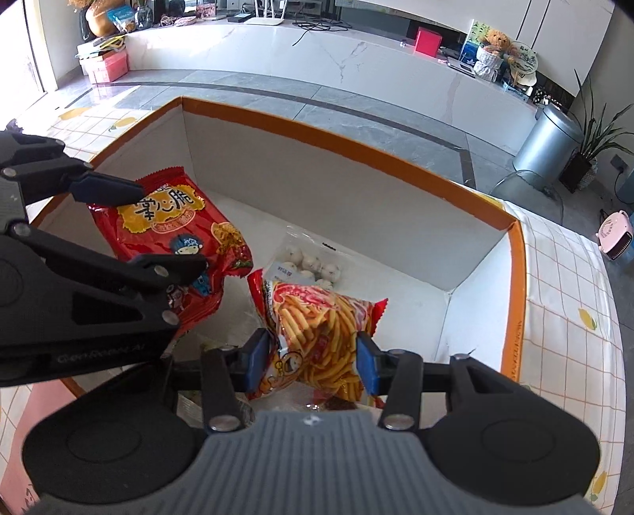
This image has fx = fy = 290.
Which one is less deep in the scene, pixel column 334, row 52 or pixel column 546, row 234?
pixel column 546, row 234
Which one is less deep in the scene, pixel column 68, row 174 or pixel column 400, row 481?
pixel column 400, row 481
Which one is less deep in the scene, pixel column 415, row 271 or pixel column 155, row 50?
pixel column 415, row 271
